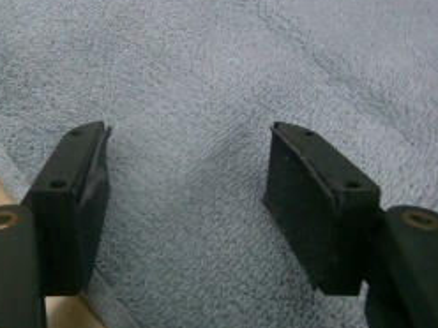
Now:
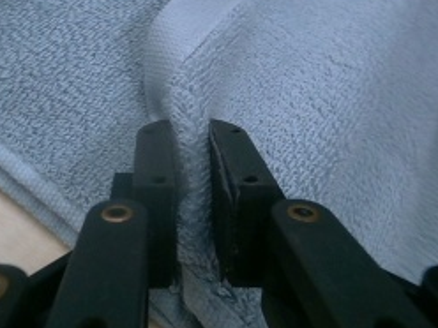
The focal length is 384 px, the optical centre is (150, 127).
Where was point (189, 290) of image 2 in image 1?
moved
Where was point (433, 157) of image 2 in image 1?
out of view
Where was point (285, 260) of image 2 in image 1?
on the gripper
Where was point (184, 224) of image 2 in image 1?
moved
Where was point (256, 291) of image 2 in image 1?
moved
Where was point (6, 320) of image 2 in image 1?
on the gripper
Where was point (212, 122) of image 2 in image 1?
moved
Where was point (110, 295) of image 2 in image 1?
on the gripper
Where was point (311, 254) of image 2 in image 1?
on the gripper
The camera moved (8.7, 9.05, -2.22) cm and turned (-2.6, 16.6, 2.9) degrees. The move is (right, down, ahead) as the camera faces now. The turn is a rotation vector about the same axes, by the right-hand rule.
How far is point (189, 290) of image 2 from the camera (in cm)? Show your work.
Match in image 1: it moved, so can't triangulate
Depth ~ 8.5 cm
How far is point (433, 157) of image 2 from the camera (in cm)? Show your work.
Match in image 1: out of view, so can't triangulate
Depth ~ 16.8 cm
